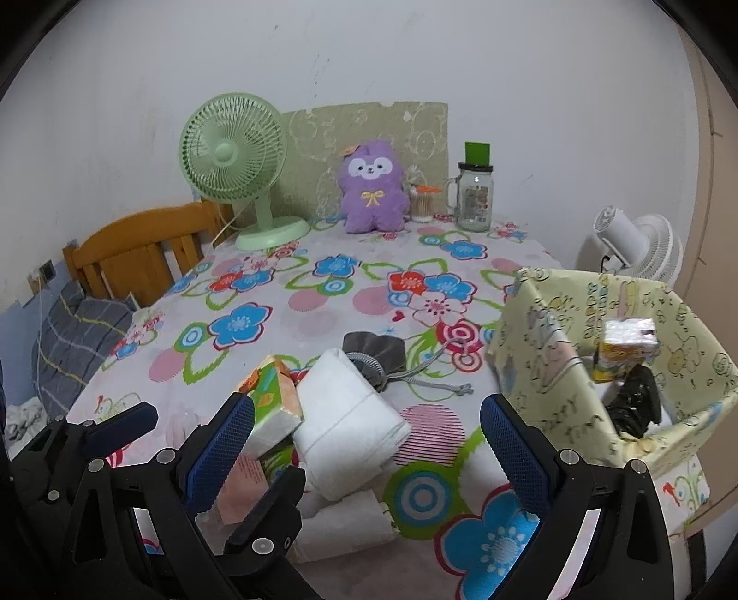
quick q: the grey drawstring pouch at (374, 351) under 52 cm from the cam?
yes
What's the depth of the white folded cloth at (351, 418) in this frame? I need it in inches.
I'd say 6.6 in.
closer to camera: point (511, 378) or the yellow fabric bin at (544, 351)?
It looks like the yellow fabric bin at (544, 351) is nearer.
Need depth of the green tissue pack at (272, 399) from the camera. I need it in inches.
Looks like 6.8 in.
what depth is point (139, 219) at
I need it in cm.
Roughly 64.2 cm.
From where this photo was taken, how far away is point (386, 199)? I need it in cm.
I'd estimate 53.6 cm.
